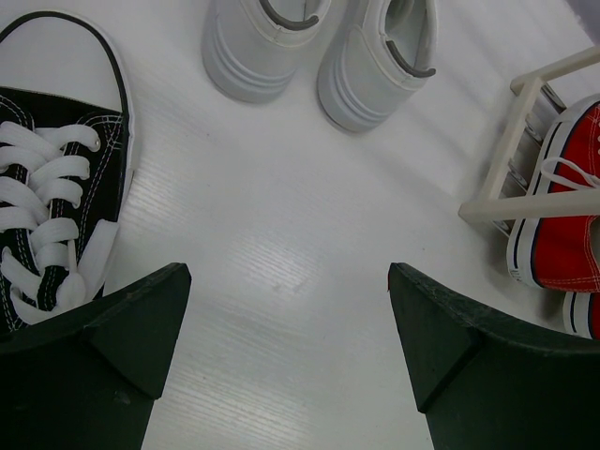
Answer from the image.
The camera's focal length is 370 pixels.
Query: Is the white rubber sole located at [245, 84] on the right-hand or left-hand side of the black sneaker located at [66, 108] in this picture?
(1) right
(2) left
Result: 1
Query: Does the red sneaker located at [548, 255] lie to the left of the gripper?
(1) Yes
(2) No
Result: 2
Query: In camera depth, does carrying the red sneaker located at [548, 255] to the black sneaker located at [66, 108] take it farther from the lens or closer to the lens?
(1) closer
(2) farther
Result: 1
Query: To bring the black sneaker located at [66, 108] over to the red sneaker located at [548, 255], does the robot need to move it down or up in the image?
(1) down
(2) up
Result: 1
